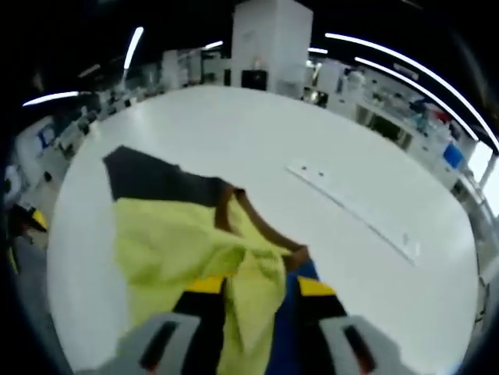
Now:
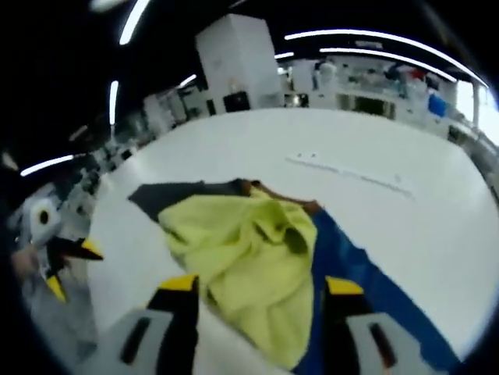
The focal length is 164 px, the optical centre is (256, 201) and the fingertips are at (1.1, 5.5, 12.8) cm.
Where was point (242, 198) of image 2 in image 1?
[210, 227]
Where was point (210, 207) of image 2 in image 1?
[166, 227]
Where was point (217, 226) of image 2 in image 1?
[170, 256]
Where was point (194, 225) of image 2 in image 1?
[143, 244]
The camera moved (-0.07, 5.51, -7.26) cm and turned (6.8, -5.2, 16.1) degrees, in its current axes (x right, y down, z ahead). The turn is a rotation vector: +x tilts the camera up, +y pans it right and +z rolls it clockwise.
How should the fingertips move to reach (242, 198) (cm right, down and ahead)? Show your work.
Same point in image 1: (210, 227)
Lens distortion: small
Corrected for the turn = (210, 227) rotated by (-6.8, 5.2, -16.1) degrees = (236, 256)
Shift in y = 256 - 198 = 58 px
Pixels from centre = 256 - 201 = 55 px
Depth = (focal length · move down - pixels from centre · move ahead) / shift = (164 · 5.51 - 55 · (-7.26)) / 58 = (903.64 - (-399.3)) / 58 = 1302.94 / 58 = 22.5 cm
Right of the camera = (x - centre x) · depth / focal length = (242 - 256) · 22.5 / 164 = -1.9 cm
Down from the camera = (y - centre y) · depth / focal length = (198 - 201) · 22.5 / 164 = -0.4 cm
From the fingertips = (right, down, depth) - fingertips = (-1.9, -0.4, 22.5) - (1.1, 5.5, 12.8) = (-3.0, -5.9, 9.7) cm
If I closed now, would that point be between the fingertips? no
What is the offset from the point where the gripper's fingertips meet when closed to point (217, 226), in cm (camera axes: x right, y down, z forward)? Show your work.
Same point in image 1: (170, 256)
Lens distortion: too large to triangulate
Depth by eye ≈ 20.9 cm
Right of the camera ≈ -5.1 cm
Down from the camera ≈ 3.3 cm
From the fingertips = (right, down, depth) - fingertips = (-5.1, 3.3, 20.9) - (1.1, 5.5, 12.8) = (-6.2, -2.2, 8.1) cm
If I closed now, would that point be between the fingertips? no
